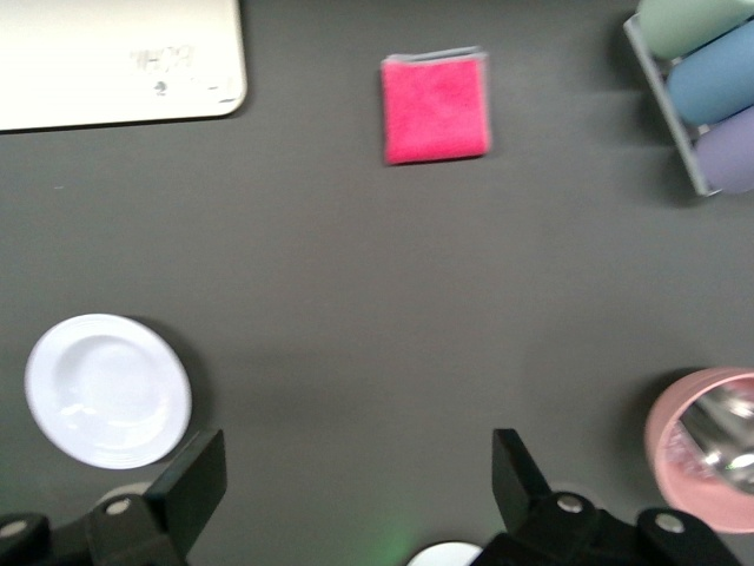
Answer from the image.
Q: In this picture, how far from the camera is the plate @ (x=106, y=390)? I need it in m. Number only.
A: 0.633
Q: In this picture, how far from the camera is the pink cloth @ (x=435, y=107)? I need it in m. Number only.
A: 0.517
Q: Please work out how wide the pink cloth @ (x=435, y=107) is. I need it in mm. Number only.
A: 119
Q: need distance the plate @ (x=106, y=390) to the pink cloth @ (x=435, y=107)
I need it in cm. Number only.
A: 57.8
